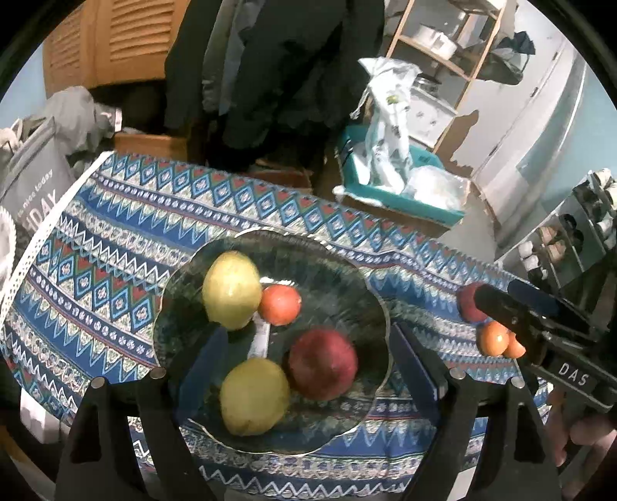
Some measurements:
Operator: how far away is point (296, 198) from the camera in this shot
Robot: 35.4 cm
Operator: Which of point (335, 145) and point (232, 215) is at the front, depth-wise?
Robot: point (232, 215)
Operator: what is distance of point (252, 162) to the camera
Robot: 75.1 cm
